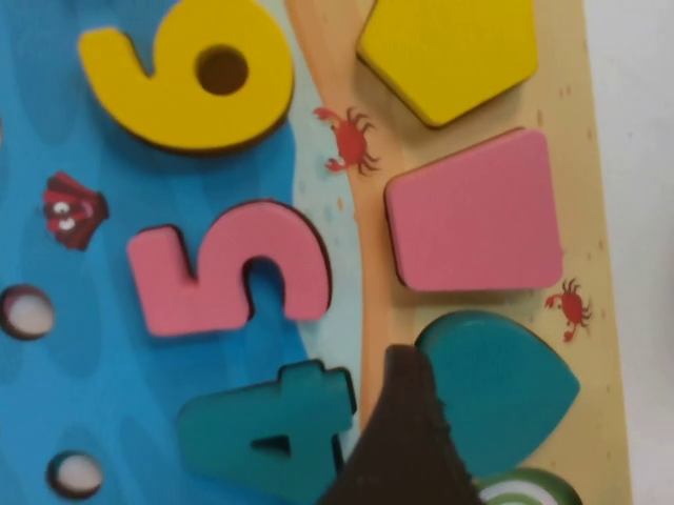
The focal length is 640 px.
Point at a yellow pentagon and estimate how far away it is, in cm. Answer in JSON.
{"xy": [447, 54], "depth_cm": 12.0}
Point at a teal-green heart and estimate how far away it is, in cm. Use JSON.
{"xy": [511, 384], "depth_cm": 13.6}
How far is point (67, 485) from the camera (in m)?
0.141
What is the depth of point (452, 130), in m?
0.129
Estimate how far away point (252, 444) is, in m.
0.134
